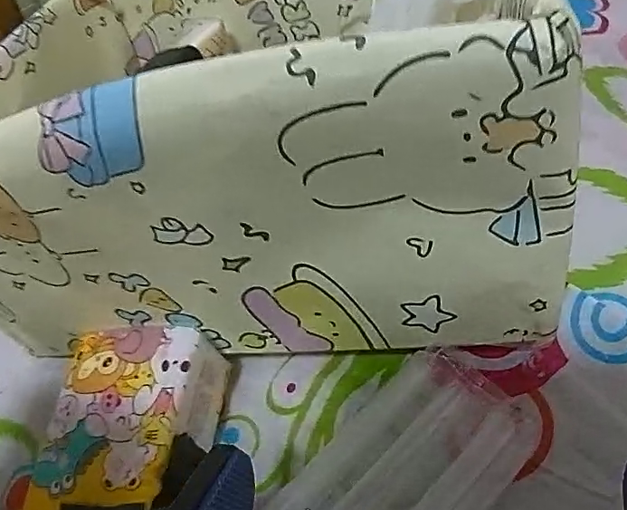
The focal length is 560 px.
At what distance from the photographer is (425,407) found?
0.472 feet

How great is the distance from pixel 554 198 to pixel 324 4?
15.6 cm

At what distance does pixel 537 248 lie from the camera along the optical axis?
115mm

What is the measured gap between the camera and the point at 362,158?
10.3 cm

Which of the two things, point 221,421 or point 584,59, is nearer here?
point 221,421

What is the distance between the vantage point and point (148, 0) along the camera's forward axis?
232 mm

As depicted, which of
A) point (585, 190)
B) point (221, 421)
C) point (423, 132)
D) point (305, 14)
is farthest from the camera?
point (305, 14)

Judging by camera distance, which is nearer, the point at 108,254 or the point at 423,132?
the point at 423,132

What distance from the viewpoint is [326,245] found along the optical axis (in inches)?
4.84

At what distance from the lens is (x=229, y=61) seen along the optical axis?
9.6 cm

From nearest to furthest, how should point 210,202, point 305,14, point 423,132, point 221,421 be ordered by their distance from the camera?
1. point 423,132
2. point 210,202
3. point 221,421
4. point 305,14

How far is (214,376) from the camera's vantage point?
6.18 inches

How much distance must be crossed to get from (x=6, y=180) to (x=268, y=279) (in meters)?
0.07

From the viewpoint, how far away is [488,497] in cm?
12.3

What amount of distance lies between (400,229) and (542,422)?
0.215 ft

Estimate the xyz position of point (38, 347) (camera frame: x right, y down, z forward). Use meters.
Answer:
(-0.103, 0.031, 0.187)

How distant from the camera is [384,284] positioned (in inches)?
5.14

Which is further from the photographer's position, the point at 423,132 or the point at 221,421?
the point at 221,421

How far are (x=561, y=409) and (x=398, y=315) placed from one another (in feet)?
0.17

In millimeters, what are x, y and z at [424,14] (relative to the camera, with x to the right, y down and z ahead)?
(28, -67, 142)

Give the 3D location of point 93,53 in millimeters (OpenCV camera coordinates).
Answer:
(-104, -92, 231)
